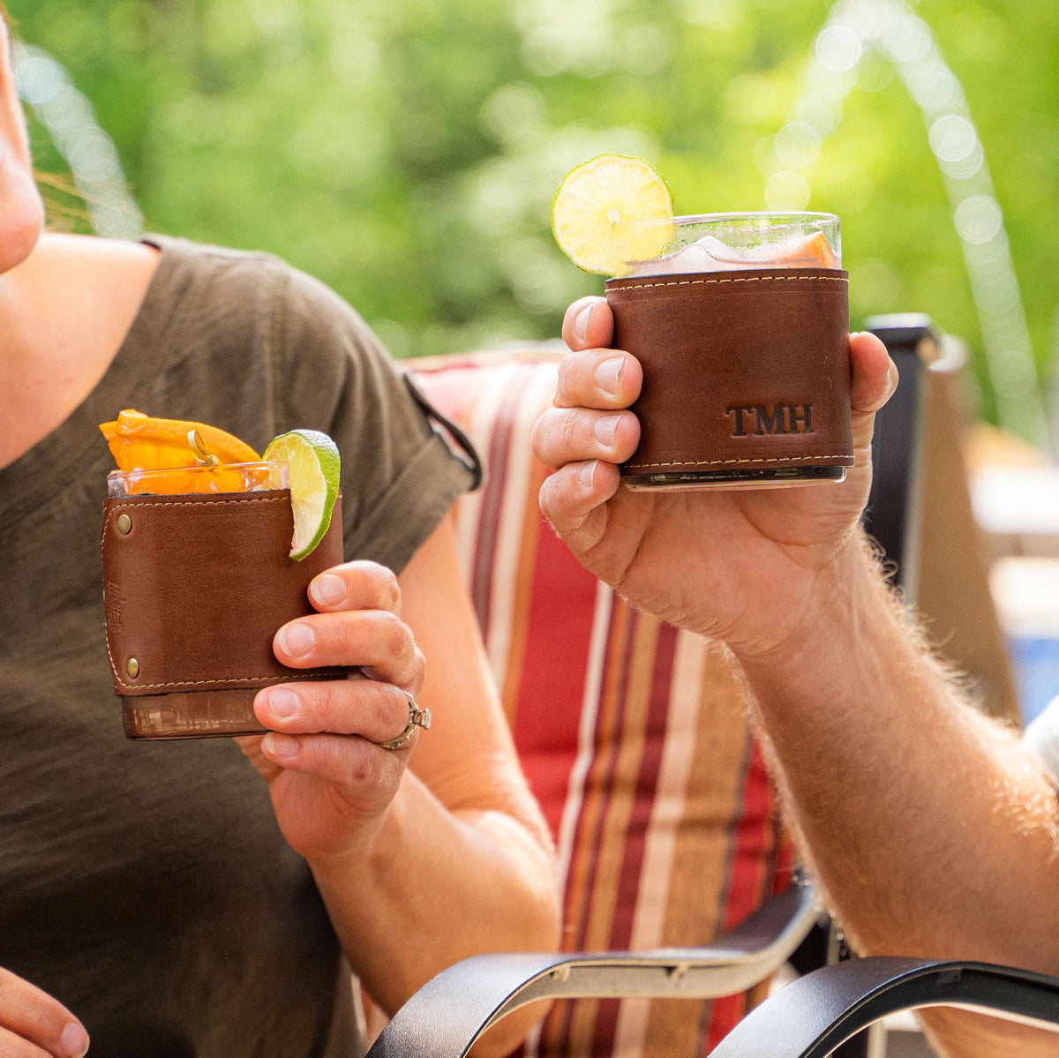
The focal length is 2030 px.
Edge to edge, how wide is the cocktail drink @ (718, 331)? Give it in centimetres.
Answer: 9.7 centimeters
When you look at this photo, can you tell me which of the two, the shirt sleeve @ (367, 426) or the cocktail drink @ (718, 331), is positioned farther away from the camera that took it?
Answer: The shirt sleeve
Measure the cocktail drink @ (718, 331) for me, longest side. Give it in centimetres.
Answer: 14.5 centimeters
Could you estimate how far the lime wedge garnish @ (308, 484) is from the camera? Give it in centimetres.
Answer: 72.1 centimeters
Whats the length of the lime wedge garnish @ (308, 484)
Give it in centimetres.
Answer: 4.4 centimeters
